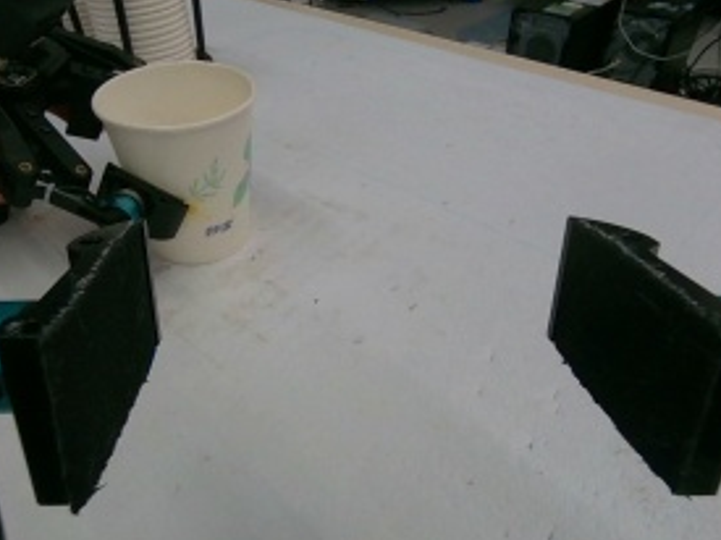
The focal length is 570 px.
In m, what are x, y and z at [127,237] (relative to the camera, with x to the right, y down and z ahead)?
(-0.040, -0.006, 0.095)

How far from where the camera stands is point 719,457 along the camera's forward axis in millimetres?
80

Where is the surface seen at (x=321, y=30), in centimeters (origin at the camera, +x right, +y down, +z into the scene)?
(-4.0, -23.4, 56.0)

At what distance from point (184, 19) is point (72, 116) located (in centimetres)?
17.8

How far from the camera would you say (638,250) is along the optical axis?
9.6 cm

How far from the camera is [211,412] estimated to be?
0.710ft

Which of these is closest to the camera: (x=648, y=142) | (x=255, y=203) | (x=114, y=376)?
(x=114, y=376)

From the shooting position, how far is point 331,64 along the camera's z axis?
0.489 meters

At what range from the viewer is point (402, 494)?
19.3cm

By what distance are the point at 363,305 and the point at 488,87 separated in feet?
0.858

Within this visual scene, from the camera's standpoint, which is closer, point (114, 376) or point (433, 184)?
point (114, 376)

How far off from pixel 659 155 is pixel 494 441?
0.247m

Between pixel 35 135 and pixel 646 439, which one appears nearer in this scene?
pixel 646 439

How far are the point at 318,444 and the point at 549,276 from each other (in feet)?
0.465

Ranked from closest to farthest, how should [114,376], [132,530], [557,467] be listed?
1. [114,376]
2. [132,530]
3. [557,467]

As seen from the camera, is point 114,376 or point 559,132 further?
point 559,132

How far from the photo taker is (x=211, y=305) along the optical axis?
262mm

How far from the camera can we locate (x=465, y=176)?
350 millimetres

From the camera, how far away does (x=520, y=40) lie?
5.079ft

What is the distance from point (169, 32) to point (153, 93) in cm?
17.0

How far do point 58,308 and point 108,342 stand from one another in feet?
0.044

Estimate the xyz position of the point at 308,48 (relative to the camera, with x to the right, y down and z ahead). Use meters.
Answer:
(-0.049, -0.201, 0.520)

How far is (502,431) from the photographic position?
214mm
